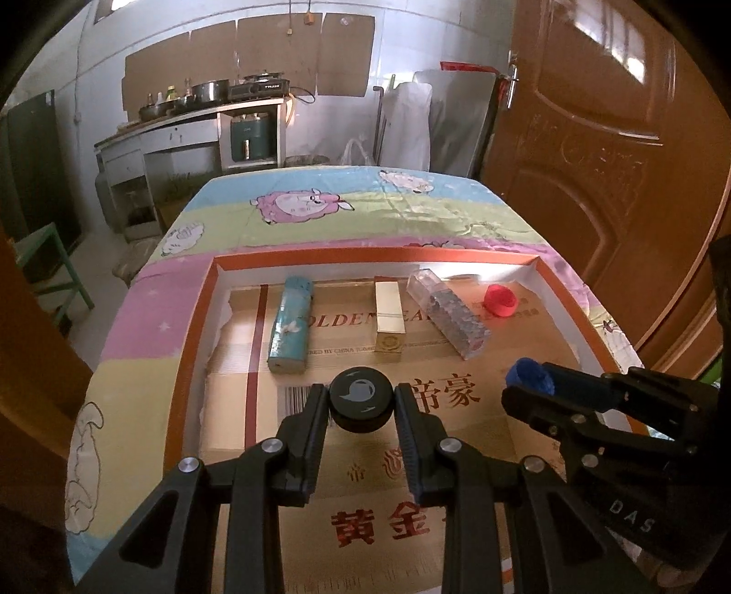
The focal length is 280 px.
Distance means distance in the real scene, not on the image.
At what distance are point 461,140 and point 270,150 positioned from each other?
102.9 cm

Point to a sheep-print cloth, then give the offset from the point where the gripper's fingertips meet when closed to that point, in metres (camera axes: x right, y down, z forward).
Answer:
(411, 215), offset (0.062, -0.165, 0.201)

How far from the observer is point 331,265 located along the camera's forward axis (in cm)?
21.5

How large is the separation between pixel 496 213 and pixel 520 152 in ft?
1.826

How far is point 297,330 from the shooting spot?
0.171 meters

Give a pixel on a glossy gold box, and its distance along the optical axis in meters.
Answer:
(389,322), 0.174 meters

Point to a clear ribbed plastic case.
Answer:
[450,320]

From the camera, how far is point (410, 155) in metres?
1.167

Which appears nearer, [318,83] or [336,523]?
[336,523]

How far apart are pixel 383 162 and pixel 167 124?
3.947 ft

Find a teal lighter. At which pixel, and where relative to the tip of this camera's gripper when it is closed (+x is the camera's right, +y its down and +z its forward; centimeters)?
(290, 329), offset (-4.4, -2.8, 3.9)

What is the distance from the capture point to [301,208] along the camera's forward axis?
324 millimetres

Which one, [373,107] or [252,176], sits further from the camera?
[373,107]

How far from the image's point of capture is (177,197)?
138.5 centimetres

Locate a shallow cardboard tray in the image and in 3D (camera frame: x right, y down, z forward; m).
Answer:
(192, 329), at (-0.103, 0.006, 0.147)

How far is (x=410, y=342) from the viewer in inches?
7.37

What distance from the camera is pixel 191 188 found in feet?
4.626

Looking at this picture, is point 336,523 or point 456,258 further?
point 456,258

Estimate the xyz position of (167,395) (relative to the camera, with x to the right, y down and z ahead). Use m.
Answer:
(-0.124, 0.049, 0.143)

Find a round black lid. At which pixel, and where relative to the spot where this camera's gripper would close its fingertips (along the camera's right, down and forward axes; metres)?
(362, 399), offset (0.000, 0.000, -0.013)

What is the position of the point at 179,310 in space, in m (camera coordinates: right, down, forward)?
(-0.148, -0.008, 0.193)

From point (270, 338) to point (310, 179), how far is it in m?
0.323

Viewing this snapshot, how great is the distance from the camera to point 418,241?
289 mm
